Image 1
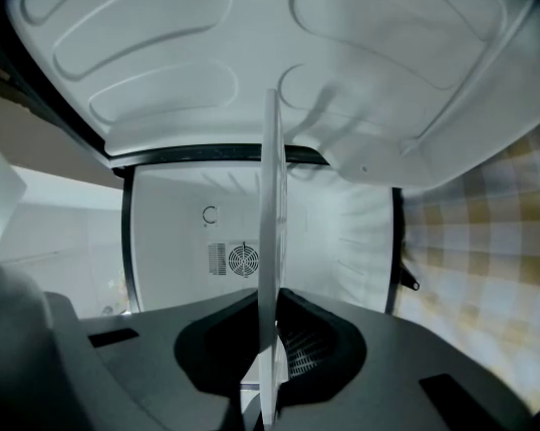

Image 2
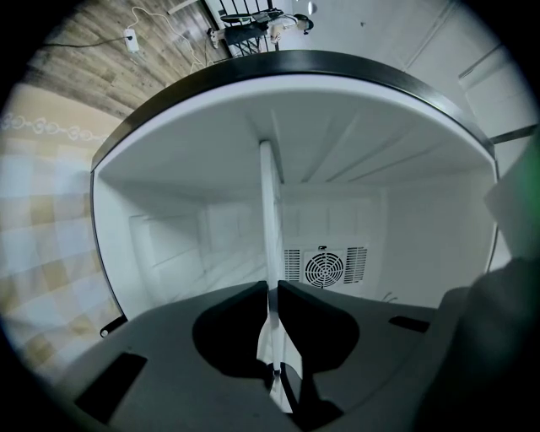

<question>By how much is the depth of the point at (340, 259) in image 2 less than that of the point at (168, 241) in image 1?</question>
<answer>7.4 cm</answer>
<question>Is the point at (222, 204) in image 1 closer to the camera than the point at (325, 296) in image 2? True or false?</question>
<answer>false</answer>
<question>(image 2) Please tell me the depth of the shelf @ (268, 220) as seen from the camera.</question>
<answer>roughly 9.6 cm</answer>
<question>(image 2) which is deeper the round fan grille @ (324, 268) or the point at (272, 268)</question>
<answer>the round fan grille @ (324, 268)</answer>
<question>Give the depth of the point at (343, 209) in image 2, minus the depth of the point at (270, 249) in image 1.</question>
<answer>13.5 cm</answer>
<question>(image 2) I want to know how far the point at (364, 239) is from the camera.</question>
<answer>roughly 21.9 cm</answer>
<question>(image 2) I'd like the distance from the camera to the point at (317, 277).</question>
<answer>roughly 23.1 cm</answer>
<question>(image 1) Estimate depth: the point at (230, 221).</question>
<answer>roughly 27.2 cm</answer>
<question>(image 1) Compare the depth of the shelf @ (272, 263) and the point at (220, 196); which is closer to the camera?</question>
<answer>the shelf @ (272, 263)</answer>
